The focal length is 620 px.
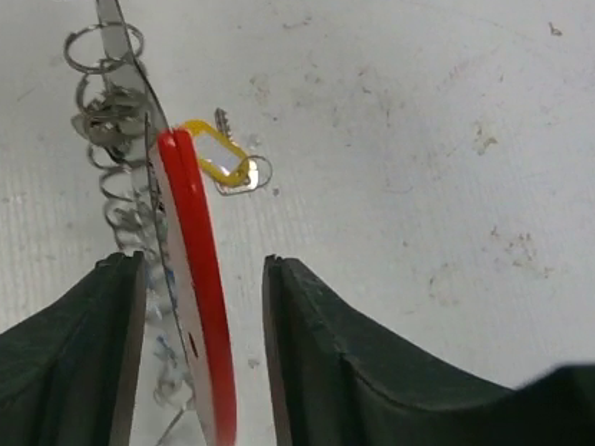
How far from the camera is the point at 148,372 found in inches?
12.22

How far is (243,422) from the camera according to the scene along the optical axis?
1.021 feet

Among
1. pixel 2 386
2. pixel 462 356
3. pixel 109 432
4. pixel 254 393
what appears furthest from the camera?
pixel 462 356

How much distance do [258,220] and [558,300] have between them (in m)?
0.167

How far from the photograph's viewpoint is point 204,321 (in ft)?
0.433

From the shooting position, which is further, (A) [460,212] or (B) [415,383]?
(A) [460,212]

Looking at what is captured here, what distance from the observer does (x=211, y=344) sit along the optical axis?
0.135 meters

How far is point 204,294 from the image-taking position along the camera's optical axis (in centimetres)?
12.9

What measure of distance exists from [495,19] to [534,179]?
0.360ft

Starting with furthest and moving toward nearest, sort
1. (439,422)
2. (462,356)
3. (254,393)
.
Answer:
(462,356)
(254,393)
(439,422)

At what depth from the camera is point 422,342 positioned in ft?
1.107

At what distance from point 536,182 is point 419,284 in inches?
3.77

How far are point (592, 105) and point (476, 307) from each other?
0.152 meters

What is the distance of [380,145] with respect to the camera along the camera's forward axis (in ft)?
1.210

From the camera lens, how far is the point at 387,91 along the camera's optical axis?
38.1 cm

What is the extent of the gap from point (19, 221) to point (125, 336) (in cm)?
23.0

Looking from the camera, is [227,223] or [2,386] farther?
[227,223]

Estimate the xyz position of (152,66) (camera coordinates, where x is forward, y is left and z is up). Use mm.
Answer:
(363, 87, 94)

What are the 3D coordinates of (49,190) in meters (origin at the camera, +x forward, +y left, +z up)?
(0.331, 0.137, 0.018)

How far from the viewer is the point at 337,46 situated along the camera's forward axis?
0.385 meters

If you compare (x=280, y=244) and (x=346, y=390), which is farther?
(x=280, y=244)

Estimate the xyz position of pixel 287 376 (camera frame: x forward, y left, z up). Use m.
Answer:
(0.119, 0.002, -0.029)

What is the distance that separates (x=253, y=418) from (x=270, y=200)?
0.378ft
